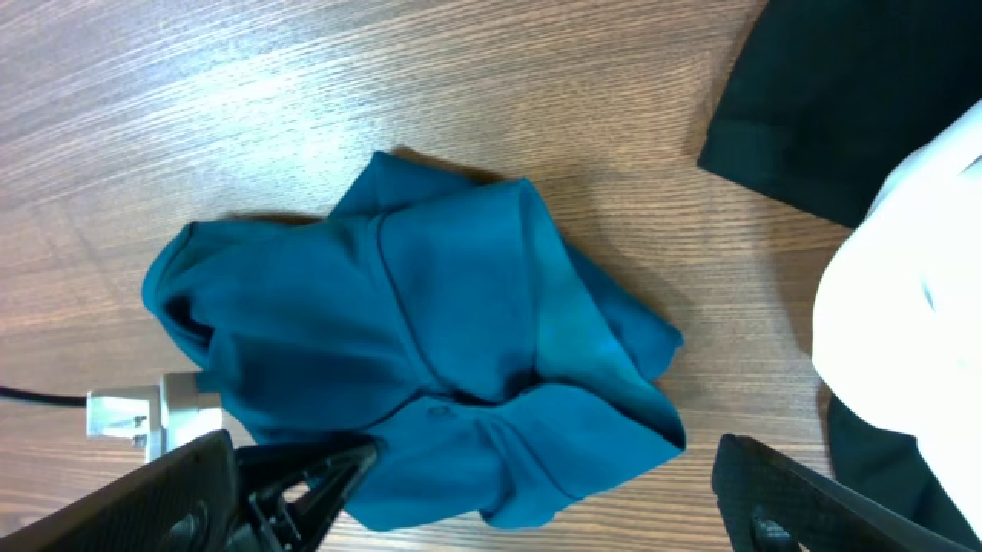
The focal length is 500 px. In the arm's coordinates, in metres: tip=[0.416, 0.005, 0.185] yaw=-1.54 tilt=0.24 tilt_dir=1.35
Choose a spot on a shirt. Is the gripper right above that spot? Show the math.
Shirt: pixel (445, 307)
Spot straight below the gripper: (570, 214)
Offset right in the image: about -0.063 m
Offset up in the image: about -0.050 m
Image right, in the arm's axes = (cos(yaw), sin(yaw)) = (cos(-1.54), sin(-1.54)) = (0.031, -1.000)
Image up, in the arm's axes = (-sin(yaw), cos(yaw)) = (1.000, 0.031)
Move = offset right * image right + offset up * image up = -0.063 * (0.031, -1.000) + (-0.050) * (1.000, 0.031) = (-0.052, 0.061) m
New position = tip + move = (0.416, 0.005) + (-0.052, 0.061) = (0.364, 0.066) m
Length of the move = sqrt((-0.052)^2 + 0.061^2) = 0.080 m
Lined up (within 0.02 m)? 0.080 >= 0.02, so no
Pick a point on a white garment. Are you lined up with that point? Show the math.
White garment: pixel (906, 307)
Spot straight below the gripper: (570, 214)
Offset right in the image: about 0.145 m
Offset up in the image: about -0.018 m
Image right, in the arm's axes = (cos(yaw), sin(yaw)) = (cos(-1.54), sin(-1.54)) = (0.031, -1.000)
Image up, in the arm's axes = (-sin(yaw), cos(yaw)) = (1.000, 0.031)
Move = offset right * image right + offset up * image up = 0.145 * (0.031, -1.000) + (-0.018) * (1.000, 0.031) = (-0.014, -0.146) m
New position = tip + move = (0.416, 0.005) + (-0.014, -0.146) = (0.402, -0.141) m
Length of the move = sqrt((-0.014)^2 + (-0.146)^2) = 0.147 m
Lined up (within 0.02 m)? 0.147 >= 0.02, so no
